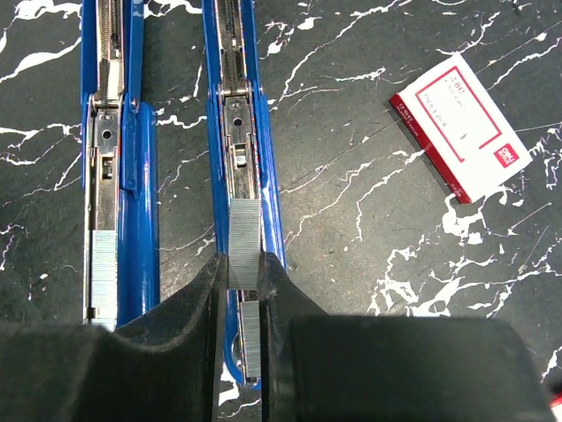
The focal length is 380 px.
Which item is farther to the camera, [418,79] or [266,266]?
[418,79]

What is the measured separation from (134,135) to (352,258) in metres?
0.128

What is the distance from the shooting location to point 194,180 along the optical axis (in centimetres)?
20.2

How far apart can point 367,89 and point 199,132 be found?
3.65 inches

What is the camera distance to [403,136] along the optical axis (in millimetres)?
208

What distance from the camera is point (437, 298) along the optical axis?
0.207m

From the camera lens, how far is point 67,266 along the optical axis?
19.7 cm

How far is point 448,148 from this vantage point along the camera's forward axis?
19.8 cm

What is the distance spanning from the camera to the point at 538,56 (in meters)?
0.214

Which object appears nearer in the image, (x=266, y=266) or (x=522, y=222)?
(x=266, y=266)

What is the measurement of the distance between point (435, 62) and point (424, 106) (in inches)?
1.26

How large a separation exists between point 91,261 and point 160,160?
6.3 cm

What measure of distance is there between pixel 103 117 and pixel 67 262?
80mm

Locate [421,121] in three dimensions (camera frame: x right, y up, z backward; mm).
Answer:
(71, 45, -198)

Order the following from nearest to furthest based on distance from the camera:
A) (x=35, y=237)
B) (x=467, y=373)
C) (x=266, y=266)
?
(x=467, y=373)
(x=266, y=266)
(x=35, y=237)

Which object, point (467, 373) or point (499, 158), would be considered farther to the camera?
point (499, 158)

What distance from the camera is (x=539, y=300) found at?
0.688ft

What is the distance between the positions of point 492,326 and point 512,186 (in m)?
0.207

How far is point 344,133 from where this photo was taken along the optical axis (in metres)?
0.207

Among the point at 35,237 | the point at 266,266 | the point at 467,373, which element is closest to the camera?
the point at 467,373

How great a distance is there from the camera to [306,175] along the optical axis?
0.673 feet

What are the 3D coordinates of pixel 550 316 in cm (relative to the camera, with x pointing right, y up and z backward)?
(14.4, -5.6, -21.0)

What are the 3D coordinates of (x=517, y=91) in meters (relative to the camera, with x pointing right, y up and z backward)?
(0.128, 0.064, -0.213)
